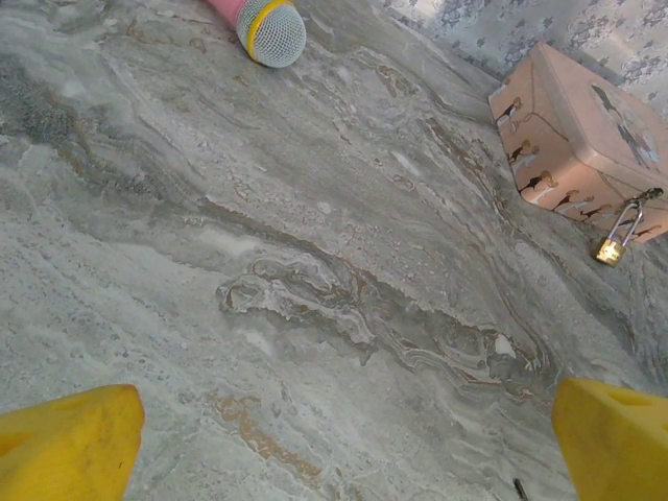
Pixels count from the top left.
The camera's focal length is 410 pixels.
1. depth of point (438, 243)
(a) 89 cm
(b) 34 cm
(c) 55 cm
b
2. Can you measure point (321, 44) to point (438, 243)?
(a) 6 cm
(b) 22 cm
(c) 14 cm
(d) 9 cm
b
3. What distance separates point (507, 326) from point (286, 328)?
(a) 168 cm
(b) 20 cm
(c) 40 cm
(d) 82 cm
b
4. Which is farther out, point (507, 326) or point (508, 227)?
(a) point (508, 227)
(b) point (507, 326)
a
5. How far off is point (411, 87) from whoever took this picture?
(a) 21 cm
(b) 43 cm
b
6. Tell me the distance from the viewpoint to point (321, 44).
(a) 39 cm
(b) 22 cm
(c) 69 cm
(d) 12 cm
a
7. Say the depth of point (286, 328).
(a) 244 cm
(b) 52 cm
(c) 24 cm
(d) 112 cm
c
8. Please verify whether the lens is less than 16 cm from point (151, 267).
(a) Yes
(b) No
b
